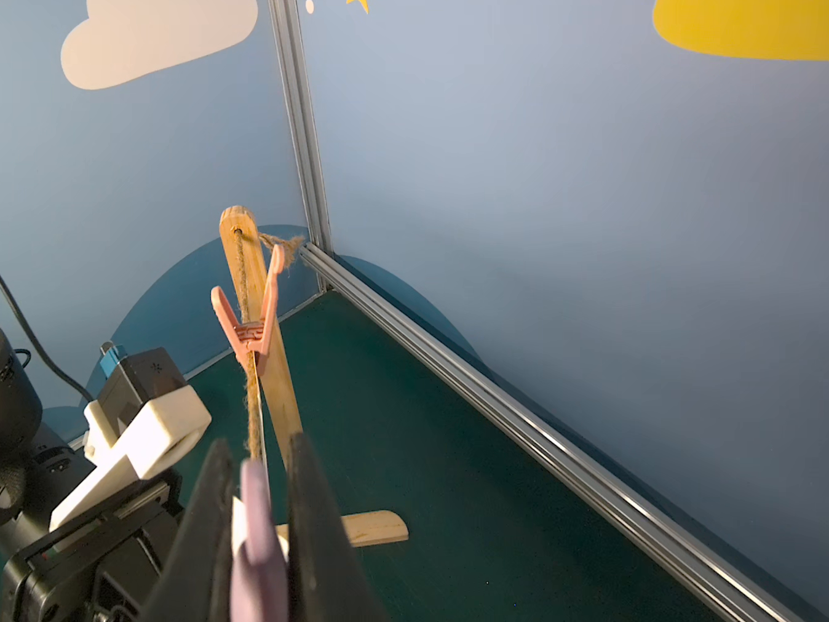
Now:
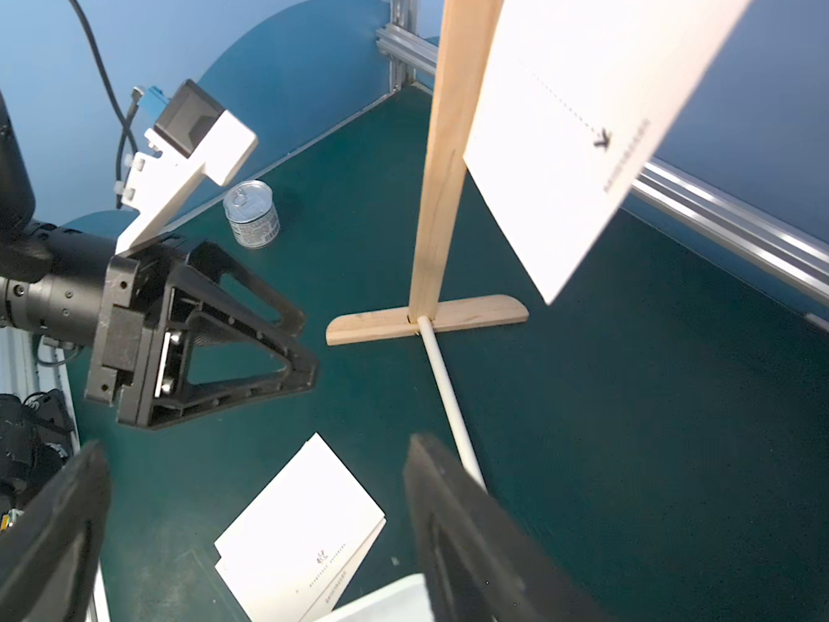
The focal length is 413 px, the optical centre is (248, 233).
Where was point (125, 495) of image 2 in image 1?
out of view
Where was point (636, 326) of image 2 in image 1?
[500, 550]
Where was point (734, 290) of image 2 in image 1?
[583, 514]
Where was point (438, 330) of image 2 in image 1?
hidden
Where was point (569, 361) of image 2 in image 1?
[441, 586]
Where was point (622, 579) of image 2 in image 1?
out of view
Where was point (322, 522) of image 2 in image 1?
out of view
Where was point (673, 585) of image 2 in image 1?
out of view
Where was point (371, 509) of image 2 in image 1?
out of view
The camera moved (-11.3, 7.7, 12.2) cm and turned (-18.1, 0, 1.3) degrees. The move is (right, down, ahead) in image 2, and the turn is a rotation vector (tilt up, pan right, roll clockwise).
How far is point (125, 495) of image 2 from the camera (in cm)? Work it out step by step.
Same point in image 1: out of view, so can't triangulate
Depth by eye ≈ 46.2 cm
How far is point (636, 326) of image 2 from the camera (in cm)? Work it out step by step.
Same point in image 1: (500, 550)
Lens distortion: small, but non-square pixels can throw off triangulation
Depth by eye ≈ 43.5 cm
